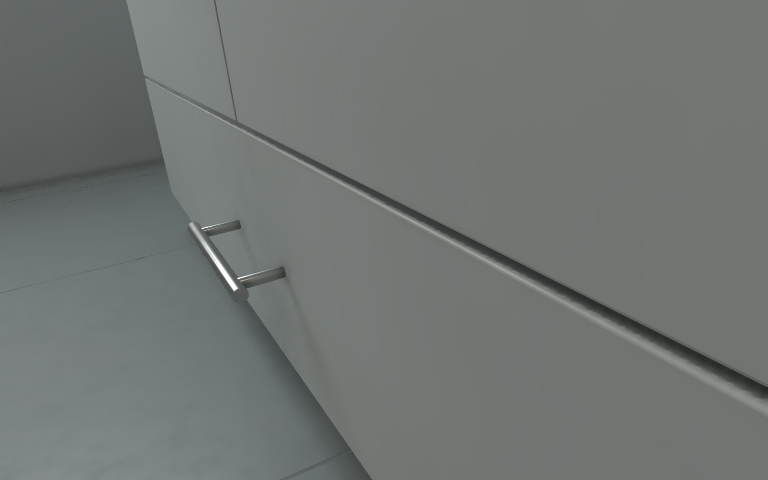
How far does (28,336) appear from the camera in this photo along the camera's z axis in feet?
2.451

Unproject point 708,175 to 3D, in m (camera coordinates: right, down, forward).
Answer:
(0.062, -0.012, 0.110)

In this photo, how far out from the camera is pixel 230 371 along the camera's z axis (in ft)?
2.076

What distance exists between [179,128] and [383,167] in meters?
0.570

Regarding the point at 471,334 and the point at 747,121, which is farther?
the point at 471,334

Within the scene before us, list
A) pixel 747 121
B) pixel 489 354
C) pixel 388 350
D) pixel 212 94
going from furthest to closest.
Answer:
1. pixel 212 94
2. pixel 388 350
3. pixel 489 354
4. pixel 747 121

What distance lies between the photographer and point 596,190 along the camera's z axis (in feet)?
0.447

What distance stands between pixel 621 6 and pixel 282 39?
0.221 metres

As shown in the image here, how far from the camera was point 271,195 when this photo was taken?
1.333ft

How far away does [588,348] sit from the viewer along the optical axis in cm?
15.3

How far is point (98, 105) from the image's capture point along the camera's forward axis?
1519 millimetres

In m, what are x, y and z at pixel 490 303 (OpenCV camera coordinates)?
(0.035, 0.021, 0.189)

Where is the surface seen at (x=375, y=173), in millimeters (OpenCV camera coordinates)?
(-4, -28, 244)

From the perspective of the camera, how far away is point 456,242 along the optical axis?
201mm

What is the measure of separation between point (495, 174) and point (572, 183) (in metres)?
0.031

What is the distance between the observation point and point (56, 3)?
1412 millimetres

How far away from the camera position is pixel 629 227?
130mm

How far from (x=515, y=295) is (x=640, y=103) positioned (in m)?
0.073

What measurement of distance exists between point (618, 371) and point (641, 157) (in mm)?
55

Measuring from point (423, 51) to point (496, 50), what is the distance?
3.8cm

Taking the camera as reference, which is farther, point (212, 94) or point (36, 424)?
point (36, 424)

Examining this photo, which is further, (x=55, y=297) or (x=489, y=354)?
(x=55, y=297)

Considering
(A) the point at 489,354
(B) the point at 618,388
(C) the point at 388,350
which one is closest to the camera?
(B) the point at 618,388
